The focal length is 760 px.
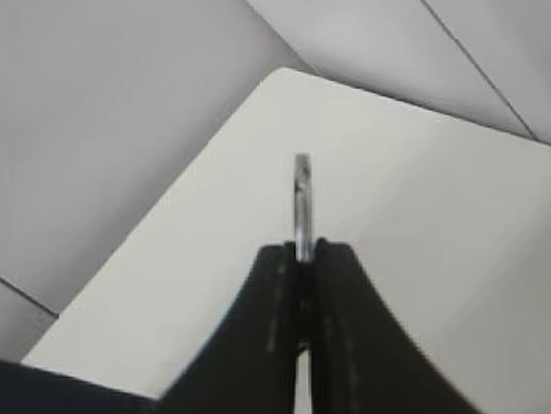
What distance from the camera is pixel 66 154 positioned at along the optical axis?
78.6 centimetres

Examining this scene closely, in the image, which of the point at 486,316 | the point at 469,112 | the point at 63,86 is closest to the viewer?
the point at 486,316

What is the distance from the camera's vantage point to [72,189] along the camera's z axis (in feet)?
2.632

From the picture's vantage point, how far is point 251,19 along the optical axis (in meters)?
0.793

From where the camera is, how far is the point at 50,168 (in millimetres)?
787

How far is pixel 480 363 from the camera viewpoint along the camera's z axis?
34.4 cm

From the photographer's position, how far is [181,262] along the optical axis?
635 millimetres

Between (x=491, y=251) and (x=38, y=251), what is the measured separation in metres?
0.561

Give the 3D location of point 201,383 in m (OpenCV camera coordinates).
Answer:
(-0.008, 0.018, 0.082)

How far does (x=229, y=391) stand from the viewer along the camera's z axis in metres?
0.080

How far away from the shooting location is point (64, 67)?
75.2 centimetres

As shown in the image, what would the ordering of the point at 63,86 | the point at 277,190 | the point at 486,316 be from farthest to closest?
1. the point at 63,86
2. the point at 277,190
3. the point at 486,316

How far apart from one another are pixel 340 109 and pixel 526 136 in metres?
0.206

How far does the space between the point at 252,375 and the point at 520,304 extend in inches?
11.34

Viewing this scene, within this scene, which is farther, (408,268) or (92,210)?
(92,210)

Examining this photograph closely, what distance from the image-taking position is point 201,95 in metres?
0.809

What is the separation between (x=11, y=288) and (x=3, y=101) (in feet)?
0.654

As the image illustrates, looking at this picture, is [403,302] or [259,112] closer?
[403,302]

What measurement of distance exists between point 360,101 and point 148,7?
28.5 centimetres

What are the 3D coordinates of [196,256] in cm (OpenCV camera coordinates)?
(-6.2, 3.9, 62.0)

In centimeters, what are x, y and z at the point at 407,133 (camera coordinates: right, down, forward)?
(8.8, -4.9, 50.4)

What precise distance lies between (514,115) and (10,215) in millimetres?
555

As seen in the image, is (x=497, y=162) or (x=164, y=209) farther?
(x=164, y=209)
